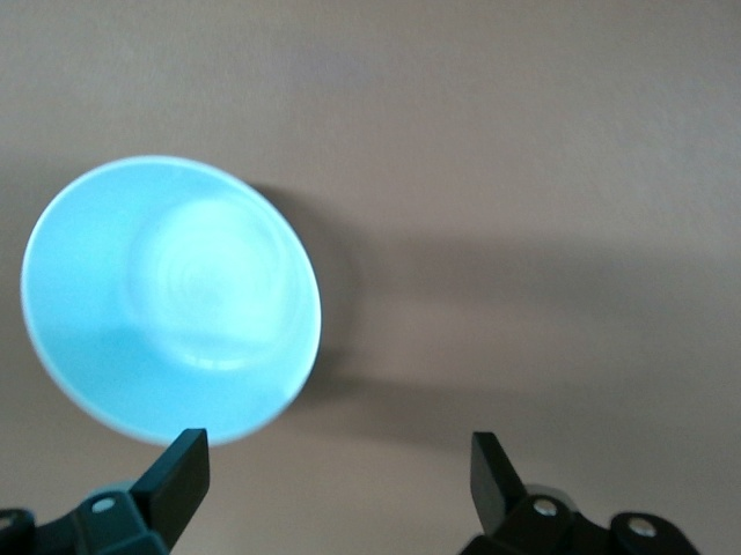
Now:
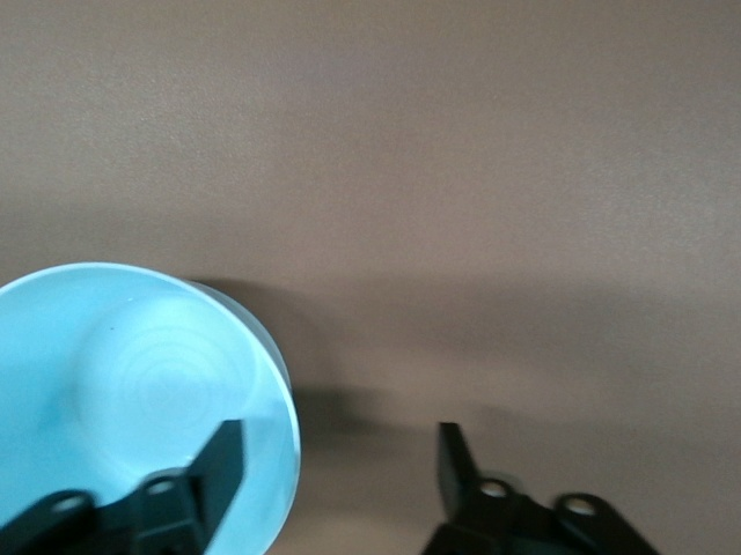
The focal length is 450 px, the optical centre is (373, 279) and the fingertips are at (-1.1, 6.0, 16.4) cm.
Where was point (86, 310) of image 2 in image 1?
[140, 207]
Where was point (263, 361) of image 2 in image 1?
[290, 259]
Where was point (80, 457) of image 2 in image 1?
[139, 341]
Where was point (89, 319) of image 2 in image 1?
[141, 217]
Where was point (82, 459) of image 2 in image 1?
[141, 343]
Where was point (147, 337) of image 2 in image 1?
[190, 234]
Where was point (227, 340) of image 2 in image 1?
[260, 239]
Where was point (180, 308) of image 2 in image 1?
[219, 207]
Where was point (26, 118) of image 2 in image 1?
[74, 41]
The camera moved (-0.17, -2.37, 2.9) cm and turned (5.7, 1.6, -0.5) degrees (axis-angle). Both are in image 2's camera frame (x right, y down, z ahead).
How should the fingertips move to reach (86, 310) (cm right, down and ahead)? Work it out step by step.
Match in image 1: (140, 207)
Lens distortion: small
Without the rotation = (140, 207) rotated by (-5.7, -1.6, 0.5) degrees = (127, 250)
Disparity in y = 250 - 310 = -60 px
Pixels from centre = 250 - 279 = -29 px
Depth = (focal length × move down - pixels from centre × move ahead) / disparity = (450 × (-2.37) - (-29) × 2.9) / (-60) = (-1066.5 - (-84.1)) / (-60) = -982.4 / (-60) = 16.4 cm
Right of the camera ≈ -10.6 cm
Down from the camera ≈ 1.2 cm
From the fingertips = (right, down, depth) - fingertips = (-10.6, 1.2, 16.4) - (-1.1, 6.0, 16.4) = (-9.5, -4.8, 0.0) cm
Would closing now pinch that exact spot? no
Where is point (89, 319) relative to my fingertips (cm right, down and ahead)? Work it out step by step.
Match in image 1: (141, 217)
Lens distortion: small
Without the rotation = (141, 217) rotated by (-5.7, -1.6, 0.5) degrees = (127, 259)
Disparity in y = 259 - 319 = -60 px
Pixels from centre = 259 - 279 = -20 px
Depth = (focal length × move down - pixels from centre × move ahead) / disparity = (450 × (-2.37) - (-20) × 2.9) / (-60) = (-1066.5 - (-58)) / (-60) = -1008.5 / (-60) = 16.8 cm
Right of the camera = (x - centre x) × depth / focal length = (89 - 373) × 16.8 / 450 = -10.6 cm
Down from the camera = (y - centre y) × depth / focal length = (319 - 279) × 16.8 / 450 = 1.5 cm
From the fingertips = (right, down, depth) - fingertips = (-10.6, 1.5, 16.8) - (-1.1, 6.0, 16.4) = (-9.5, -4.5, 0.4) cm
Would closing now pinch that exact spot? no
